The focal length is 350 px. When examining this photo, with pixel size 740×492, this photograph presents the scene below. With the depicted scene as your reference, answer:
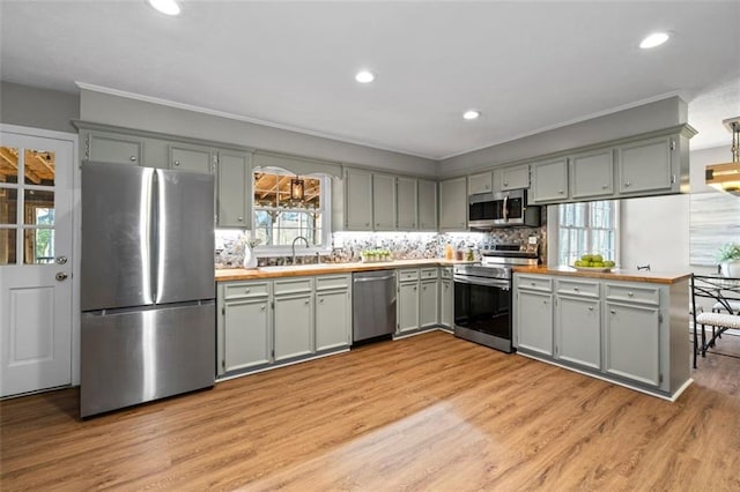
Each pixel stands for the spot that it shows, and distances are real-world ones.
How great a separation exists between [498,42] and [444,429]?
2.64m

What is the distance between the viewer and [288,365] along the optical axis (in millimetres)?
3623

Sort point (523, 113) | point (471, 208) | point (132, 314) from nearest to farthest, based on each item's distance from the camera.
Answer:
point (132, 314) → point (523, 113) → point (471, 208)

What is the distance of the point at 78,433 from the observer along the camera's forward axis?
7.81 feet

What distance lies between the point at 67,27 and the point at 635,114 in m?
4.57

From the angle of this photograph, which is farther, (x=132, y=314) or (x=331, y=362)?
(x=331, y=362)

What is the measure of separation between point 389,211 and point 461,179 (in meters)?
1.22

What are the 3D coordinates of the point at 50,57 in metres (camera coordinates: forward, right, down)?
(2.53, -2.31, -1.37)

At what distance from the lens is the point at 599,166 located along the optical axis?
363 centimetres

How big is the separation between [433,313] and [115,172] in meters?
3.90

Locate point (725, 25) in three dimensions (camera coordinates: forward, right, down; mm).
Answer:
(2129, 2159, -1338)

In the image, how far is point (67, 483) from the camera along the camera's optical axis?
1.89 meters

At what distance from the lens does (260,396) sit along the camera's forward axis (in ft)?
9.61

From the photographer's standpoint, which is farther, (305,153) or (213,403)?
(305,153)

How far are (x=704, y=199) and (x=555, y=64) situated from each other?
4031 millimetres

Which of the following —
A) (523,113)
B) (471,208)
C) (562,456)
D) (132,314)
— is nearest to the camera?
(562,456)

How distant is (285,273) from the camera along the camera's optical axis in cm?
353

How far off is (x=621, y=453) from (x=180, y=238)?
3472mm

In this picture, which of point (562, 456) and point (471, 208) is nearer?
point (562, 456)

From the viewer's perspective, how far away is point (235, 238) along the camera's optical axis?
3.88m

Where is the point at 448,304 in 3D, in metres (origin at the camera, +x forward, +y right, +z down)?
(4.84, 1.08, 0.81)

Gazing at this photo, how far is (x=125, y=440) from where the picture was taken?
7.53 ft

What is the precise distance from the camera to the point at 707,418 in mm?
2543
